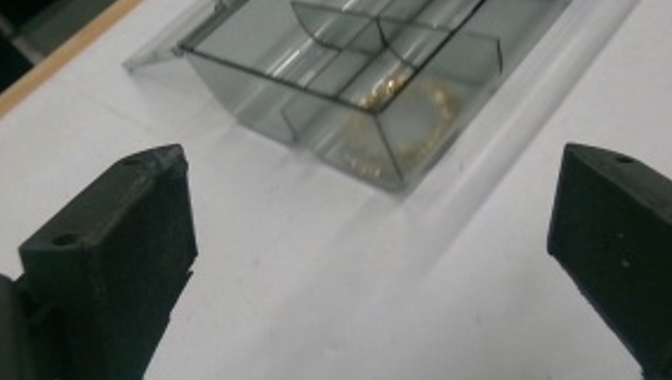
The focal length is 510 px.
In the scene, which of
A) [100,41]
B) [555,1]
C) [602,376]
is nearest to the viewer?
[602,376]

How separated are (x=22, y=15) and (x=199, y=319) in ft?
5.184

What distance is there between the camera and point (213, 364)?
171 millimetres

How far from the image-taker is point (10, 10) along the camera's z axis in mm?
1407

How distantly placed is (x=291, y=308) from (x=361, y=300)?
0.084ft

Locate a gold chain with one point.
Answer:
(402,128)

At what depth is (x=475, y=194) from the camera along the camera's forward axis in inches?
6.96

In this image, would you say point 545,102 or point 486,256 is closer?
point 486,256

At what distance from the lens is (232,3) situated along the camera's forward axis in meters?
0.239

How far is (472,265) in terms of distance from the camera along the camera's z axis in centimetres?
16.0

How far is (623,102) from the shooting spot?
178 mm

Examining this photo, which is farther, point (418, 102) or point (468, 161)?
point (468, 161)

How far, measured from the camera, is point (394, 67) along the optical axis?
230 millimetres

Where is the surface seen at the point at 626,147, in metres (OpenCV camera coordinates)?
(0.096, -0.014, 0.167)

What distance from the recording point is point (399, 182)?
0.179 meters

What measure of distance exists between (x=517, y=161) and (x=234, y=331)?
0.379ft

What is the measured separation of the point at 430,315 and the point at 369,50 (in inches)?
4.97

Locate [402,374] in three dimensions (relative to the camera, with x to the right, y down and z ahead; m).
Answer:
(0.019, 0.053, 0.146)
